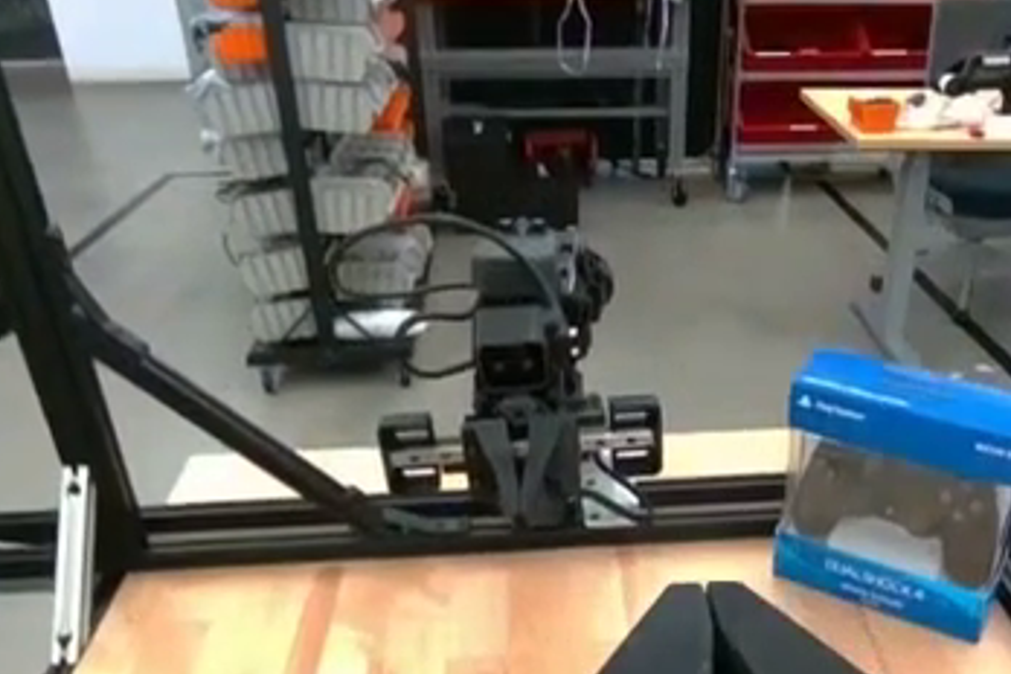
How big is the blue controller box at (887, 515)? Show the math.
Physical size ≈ 18.5 cm
Edge pixels: (863, 601), (928, 372)
Size in the image = √((928 − 863)² + (601 − 372)²) = 238 px
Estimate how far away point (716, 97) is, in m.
3.979
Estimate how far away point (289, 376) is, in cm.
272.2
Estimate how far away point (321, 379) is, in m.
2.705
